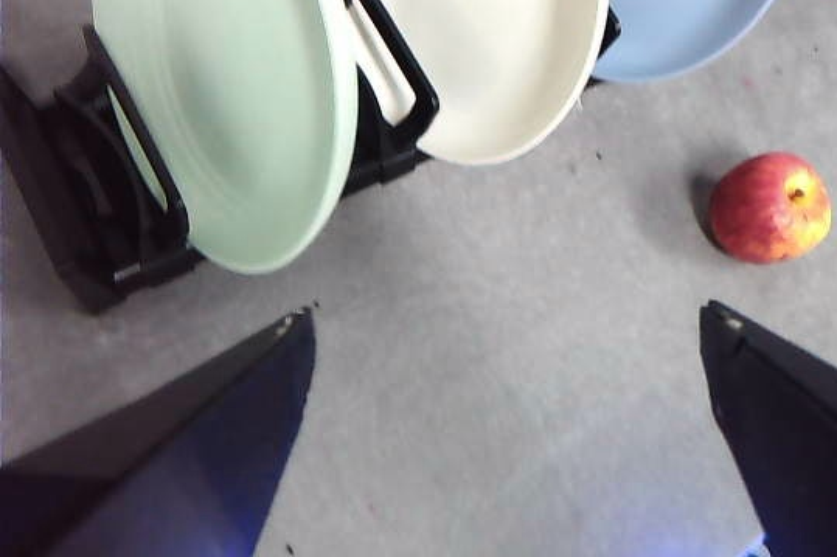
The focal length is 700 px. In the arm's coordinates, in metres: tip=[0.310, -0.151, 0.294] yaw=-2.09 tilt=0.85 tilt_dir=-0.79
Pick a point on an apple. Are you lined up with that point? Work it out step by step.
Apple: at (771, 207)
Where the gripper would land if it went straight down: (357, 457)
Offset right in the image ≈ 0.241 m
Offset up in the image ≈ 0.150 m
Image right, in the arm's axes = (cos(yaw), sin(yaw)) = (cos(-2.09), sin(-2.09)) = (-0.496, -0.868)
Image up, in the arm's axes = (-sin(yaw), cos(yaw)) = (0.868, -0.496)
Move = offset right × image right + offset up × image up = 0.241 × (-0.496, -0.868) + 0.150 × (0.868, -0.496) = (0.011, -0.284) m
Target = tip + move = (0.310, -0.151) + (0.011, -0.284) = (0.321, -0.435) m
Length of the move = √(0.011² + (-0.284)²) = 0.284 m
Lined up (within 0.02 m)? 0.284 ≥ 0.02, so no
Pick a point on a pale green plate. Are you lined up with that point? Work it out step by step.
Pale green plate: at (225, 30)
Where the gripper would land if it went straight down: (357, 457)
Offset right in the image ≈ -0.089 m
Offset up in the image ≈ 0.180 m
Image right, in the arm's axes = (cos(yaw), sin(yaw)) = (cos(-2.09), sin(-2.09)) = (-0.496, -0.868)
Image up, in the arm's axes = (-sin(yaw), cos(yaw)) = (0.868, -0.496)
Move = offset right × image right + offset up × image up = -0.089 × (-0.496, -0.868) + 0.180 × (0.868, -0.496) = (0.200, -0.012) m
Target = tip + move = (0.310, -0.151) + (0.200, -0.012) = (0.510, -0.163) m
Length of the move = √(0.200² + (-0.012)²) = 0.200 m
Lined up (within 0.02 m)? 0.200 ≥ 0.02, so no
